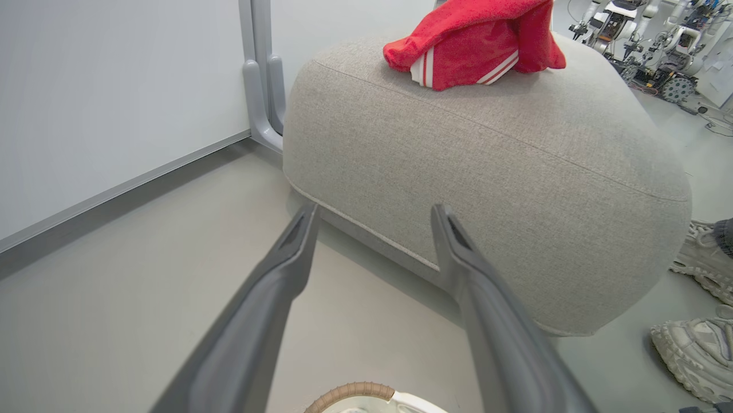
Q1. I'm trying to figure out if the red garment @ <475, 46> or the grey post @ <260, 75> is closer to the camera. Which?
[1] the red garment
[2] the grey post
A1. [1] the red garment

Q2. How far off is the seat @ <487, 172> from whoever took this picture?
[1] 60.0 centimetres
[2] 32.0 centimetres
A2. [2] 32.0 centimetres

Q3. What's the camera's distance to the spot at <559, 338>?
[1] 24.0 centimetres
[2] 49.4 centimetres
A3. [2] 49.4 centimetres

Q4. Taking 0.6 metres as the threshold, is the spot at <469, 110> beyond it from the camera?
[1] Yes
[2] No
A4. [2] No

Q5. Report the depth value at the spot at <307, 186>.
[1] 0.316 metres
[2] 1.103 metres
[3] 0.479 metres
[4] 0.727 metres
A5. [3] 0.479 metres

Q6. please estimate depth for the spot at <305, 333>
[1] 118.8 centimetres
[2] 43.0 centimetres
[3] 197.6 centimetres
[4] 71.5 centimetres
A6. [2] 43.0 centimetres

